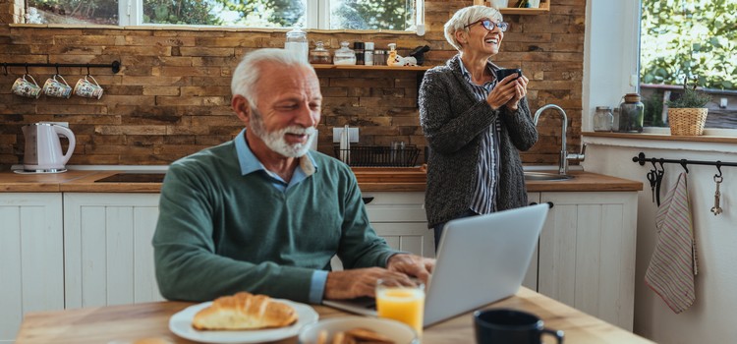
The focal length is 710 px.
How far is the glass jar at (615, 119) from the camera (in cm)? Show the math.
Opposite edges: (615, 107), (615, 131)
Real size ≈ 11.9 cm
Size in pixels = 131 - 107 = 24 px
Depth = focal length × real size / size in pixels = 710 × 11.9 / 24 = 352.0 cm
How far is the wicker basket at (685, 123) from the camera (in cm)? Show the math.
Opposite edges: (668, 120), (706, 120)
Real size ≈ 15.6 cm
Size in pixels = 706 - 668 = 38 px
Depth = focal length × real size / size in pixels = 710 × 15.6 / 38 = 291.5 cm
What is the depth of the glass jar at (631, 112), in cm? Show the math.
Opposite edges: (631, 93), (630, 132)
Real size ≈ 18.8 cm
Size in pixels = √((631 - 630)² + (132 - 93)²) = 39 px
Depth = focal length × real size / size in pixels = 710 × 18.8 / 39 = 342.3 cm
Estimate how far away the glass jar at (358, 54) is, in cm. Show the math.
Opposite edges: (358, 41), (358, 64)
Real size ≈ 11.2 cm
Size in pixels = 64 - 41 = 23 px
Depth = focal length × real size / size in pixels = 710 × 11.2 / 23 = 345.7 cm
